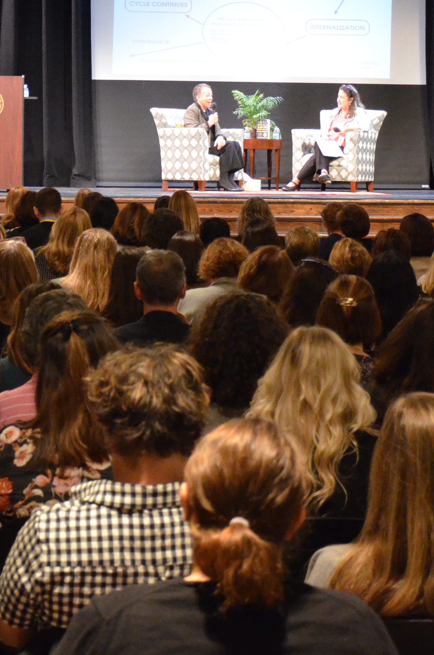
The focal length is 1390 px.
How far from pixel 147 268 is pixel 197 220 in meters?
2.46

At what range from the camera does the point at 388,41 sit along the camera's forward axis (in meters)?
15.5

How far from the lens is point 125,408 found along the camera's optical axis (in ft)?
7.50

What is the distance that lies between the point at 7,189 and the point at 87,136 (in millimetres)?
2606

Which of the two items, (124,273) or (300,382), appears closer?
(300,382)

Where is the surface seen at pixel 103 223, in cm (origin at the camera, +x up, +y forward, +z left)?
(52, 691, 57)

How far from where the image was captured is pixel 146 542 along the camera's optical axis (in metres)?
2.20

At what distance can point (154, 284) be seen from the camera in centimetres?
430

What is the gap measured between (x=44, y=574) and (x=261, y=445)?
0.55 metres

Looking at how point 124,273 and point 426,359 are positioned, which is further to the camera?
point 124,273

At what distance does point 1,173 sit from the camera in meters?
12.7

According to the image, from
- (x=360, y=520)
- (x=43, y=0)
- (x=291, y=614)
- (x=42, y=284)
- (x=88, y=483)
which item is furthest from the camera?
(x=43, y=0)

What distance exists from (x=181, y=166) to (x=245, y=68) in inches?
73.5

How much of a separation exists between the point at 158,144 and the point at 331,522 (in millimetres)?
12673

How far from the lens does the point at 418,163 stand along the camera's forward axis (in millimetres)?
16030

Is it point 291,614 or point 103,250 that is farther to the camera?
point 103,250

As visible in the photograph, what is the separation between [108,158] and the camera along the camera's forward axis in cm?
1532

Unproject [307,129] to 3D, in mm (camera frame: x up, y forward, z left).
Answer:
(2147, 15064, -977)

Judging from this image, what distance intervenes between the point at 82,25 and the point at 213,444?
13572mm

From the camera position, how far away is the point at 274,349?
11.5ft

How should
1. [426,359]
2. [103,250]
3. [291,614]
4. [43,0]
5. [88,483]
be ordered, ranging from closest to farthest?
[291,614] → [88,483] → [426,359] → [103,250] → [43,0]

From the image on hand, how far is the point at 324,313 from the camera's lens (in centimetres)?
418

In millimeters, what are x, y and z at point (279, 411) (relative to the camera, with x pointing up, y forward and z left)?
(-187, 3157, -139)
